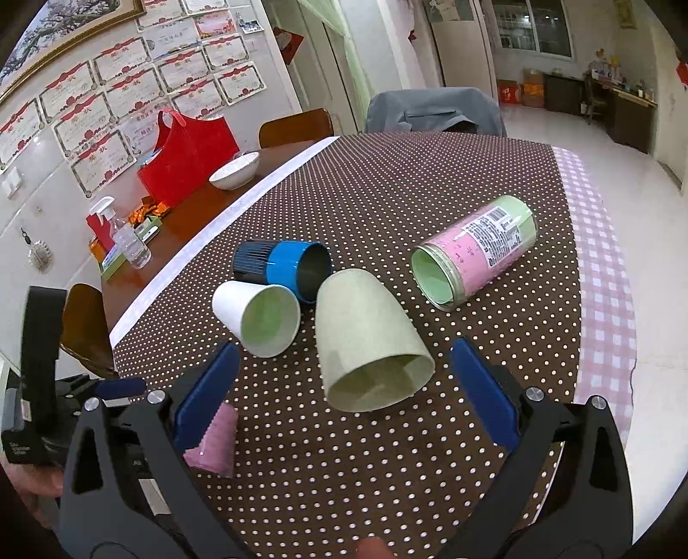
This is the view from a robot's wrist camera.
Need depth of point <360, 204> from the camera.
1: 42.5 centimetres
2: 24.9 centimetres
1
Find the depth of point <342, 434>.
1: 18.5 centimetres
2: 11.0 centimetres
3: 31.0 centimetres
1
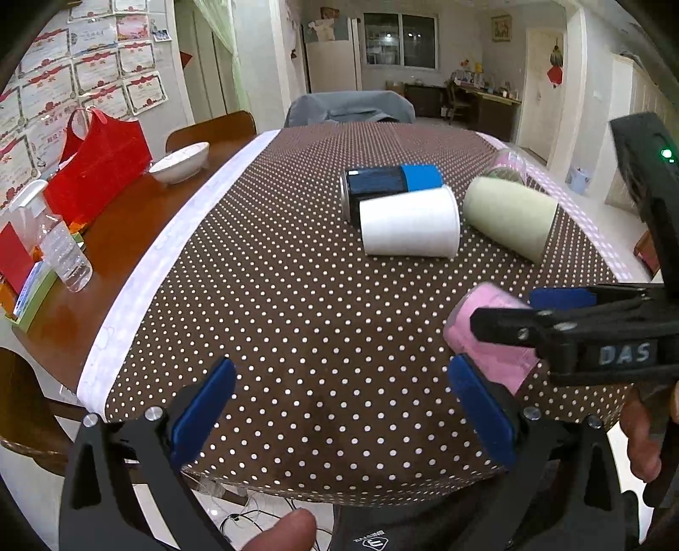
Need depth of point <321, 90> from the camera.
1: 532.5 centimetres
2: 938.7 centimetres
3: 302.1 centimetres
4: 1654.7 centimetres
3
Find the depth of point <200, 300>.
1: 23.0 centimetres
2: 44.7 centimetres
1
